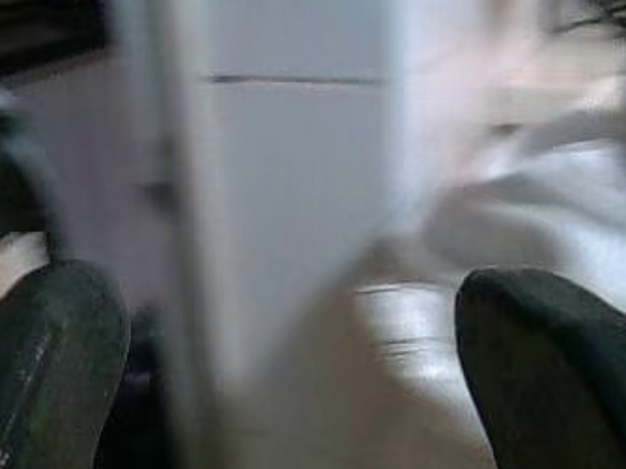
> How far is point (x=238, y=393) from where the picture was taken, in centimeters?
It's 59.7 centimeters away.
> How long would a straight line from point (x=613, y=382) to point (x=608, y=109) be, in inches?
Around 14.3 inches, point to point.
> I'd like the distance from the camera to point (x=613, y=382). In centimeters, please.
Close to 7.1 centimeters.
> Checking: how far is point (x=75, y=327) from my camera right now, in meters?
It's about 0.078 meters away.
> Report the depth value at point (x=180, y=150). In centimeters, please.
Roughly 51.9 centimeters from the viewpoint.
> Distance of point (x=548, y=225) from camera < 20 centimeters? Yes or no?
No.
